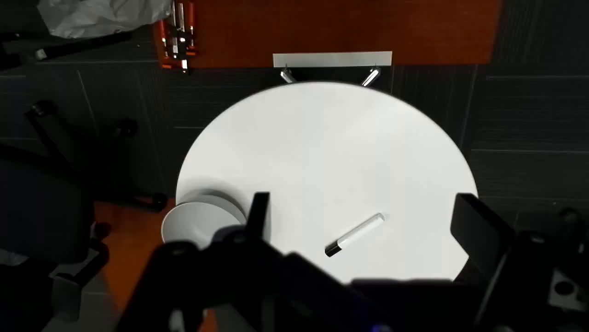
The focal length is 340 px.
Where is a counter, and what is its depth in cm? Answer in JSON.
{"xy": [322, 139], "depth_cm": 59.8}
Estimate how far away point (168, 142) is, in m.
1.531
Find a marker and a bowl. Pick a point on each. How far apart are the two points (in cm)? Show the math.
Marker: at (354, 234), depth ≈ 66.6 cm
Bowl: at (198, 220), depth ≈ 64.1 cm
Gap across the image ≈ 30.3 cm
Depth gap = 66.6 − 64.1 = 2.5 cm
Total distance = √(gap across the image² + depth gap²) = √(30.3² + 2.5²) = 30.4 cm
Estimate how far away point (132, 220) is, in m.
1.768
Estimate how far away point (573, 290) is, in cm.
11.3
